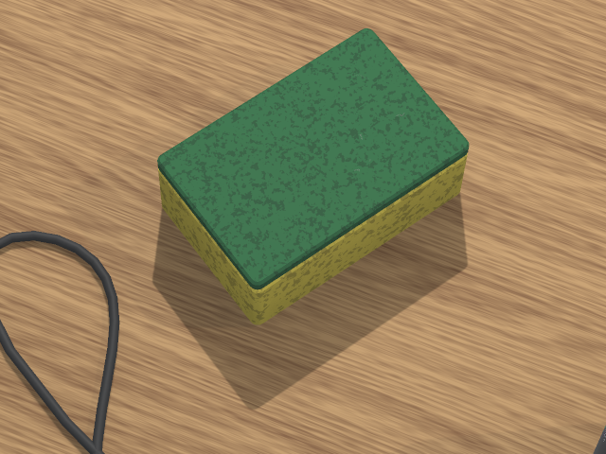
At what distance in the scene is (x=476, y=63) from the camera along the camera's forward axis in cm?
83.0

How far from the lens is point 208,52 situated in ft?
2.725

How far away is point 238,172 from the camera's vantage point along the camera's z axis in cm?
76.1

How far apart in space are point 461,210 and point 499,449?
3.97 inches

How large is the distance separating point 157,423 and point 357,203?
4.40 inches

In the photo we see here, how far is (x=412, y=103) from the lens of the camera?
0.775m

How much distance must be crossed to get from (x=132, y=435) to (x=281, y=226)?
97 mm

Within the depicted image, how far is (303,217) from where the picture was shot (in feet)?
2.472

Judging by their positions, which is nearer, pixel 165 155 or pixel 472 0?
pixel 165 155

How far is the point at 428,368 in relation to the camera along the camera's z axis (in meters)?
0.771

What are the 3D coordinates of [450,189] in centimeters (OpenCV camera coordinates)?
(5.8, -1.5, 79.1)

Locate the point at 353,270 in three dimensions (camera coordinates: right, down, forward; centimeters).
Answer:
(2.0, 1.7, 78.9)

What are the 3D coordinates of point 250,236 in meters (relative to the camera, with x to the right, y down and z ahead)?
(-0.020, 0.004, 0.749)

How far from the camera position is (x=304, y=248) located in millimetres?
748

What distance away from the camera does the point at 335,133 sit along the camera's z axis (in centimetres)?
76.9

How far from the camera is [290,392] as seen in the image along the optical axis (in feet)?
2.514

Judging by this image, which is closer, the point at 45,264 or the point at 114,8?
the point at 45,264

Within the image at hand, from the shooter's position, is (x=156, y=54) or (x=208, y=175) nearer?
(x=208, y=175)

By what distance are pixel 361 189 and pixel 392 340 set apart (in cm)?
6.1

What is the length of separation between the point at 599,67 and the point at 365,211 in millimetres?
138

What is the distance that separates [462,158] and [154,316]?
133 mm
